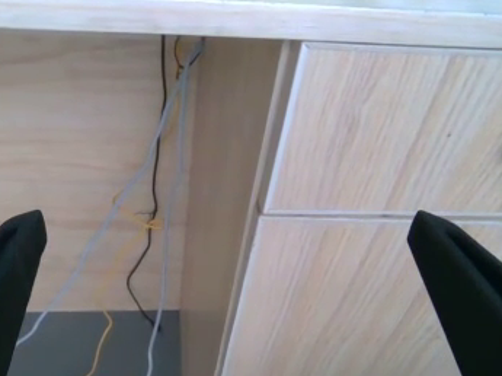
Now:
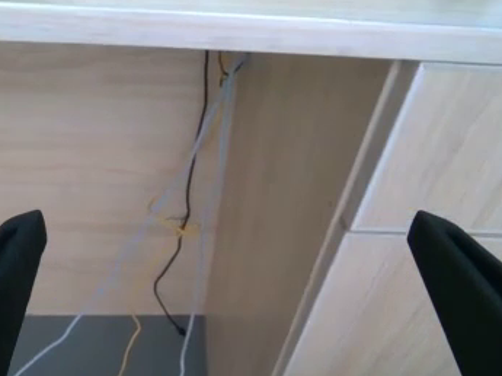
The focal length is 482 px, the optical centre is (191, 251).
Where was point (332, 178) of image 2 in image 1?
[251, 162]
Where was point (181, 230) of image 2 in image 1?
[149, 225]
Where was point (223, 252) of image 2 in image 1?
[188, 246]
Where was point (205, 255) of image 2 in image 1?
[175, 250]
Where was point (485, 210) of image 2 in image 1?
[395, 191]
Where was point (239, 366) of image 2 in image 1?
[199, 357]
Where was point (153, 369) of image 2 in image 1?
[126, 364]
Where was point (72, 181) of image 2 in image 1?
[37, 176]
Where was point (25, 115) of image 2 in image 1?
out of view
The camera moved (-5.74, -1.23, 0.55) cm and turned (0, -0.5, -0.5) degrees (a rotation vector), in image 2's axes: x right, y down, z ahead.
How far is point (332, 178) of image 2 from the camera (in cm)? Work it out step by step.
Same point in image 1: (251, 162)
Lens distortion: small
Corrected for the turn = (251, 162) rotated by (0, 0.5, 0.5) degrees = (256, 162)
Shift in x = 256 - 332 = -76 px
Pixels from centre = 256 - 191 = 65 px
Depth = (focal length * move right - pixels from centre * move ahead) / shift = (482 * (-5.74) - 65 * 0.55) / (-76) = (-2766.68 - 35.75) / (-76) = -2802.43 / (-76) = 36.9 cm
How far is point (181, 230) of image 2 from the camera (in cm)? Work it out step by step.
Same point in image 1: (149, 225)
Lens distortion: small
Corrected for the turn = (149, 225) rotated by (0, 0.5, 0.5) degrees = (153, 225)
Shift in x = 153 - 181 = -28 px
Pixels from centre = 153 - 191 = -38 px
Depth = (focal length * move right - pixels from centre * move ahead) / shift = (482 * (-5.74) - (-38) * 0.55) / (-28) = (-2766.68 - (-20.9)) / (-28) = -2745.78 / (-28) = 98.1 cm
